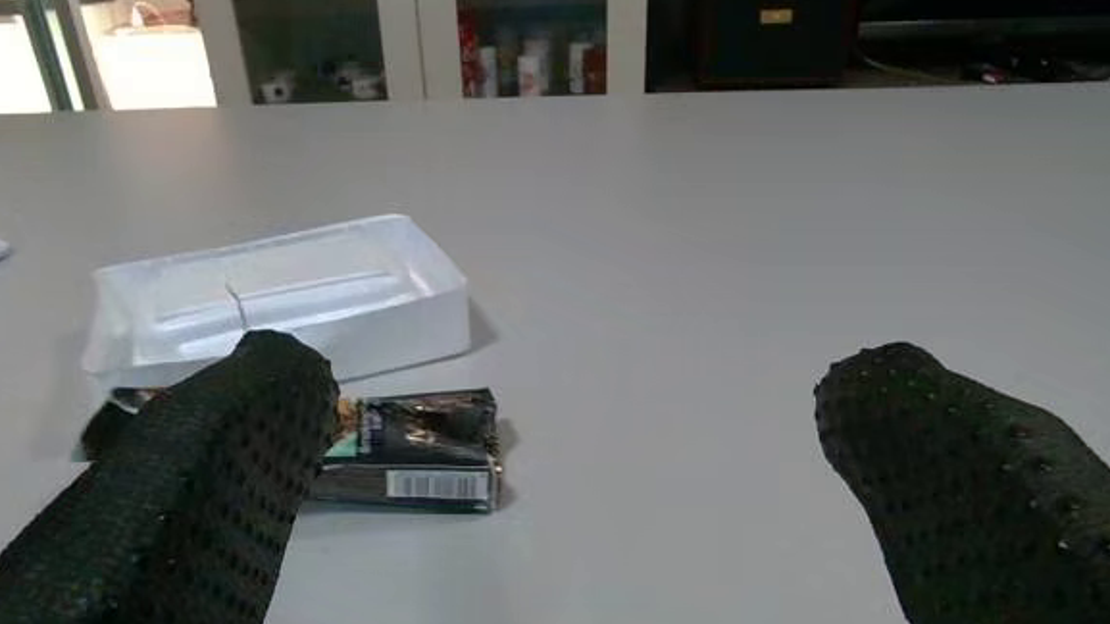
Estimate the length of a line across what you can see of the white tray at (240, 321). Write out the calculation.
Real span ≈ 14.5 cm
Opposite edges: (86, 350), (464, 279)
Span in the image = √((464 − 86)² + (350 − 279)²) = 385 px
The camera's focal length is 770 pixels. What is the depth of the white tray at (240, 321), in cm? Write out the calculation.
Depth = focal length × real span ÷ span in the image = 770 × 14.5 ÷ 385 = 29.0 cm
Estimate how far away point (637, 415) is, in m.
0.268
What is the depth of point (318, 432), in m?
0.098
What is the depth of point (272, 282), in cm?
33.5
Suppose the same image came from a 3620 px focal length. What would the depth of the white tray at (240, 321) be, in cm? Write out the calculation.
Depth = focal length × real span ÷ span in the image = 3620 × 14.5 ÷ 385 = 136.3 cm
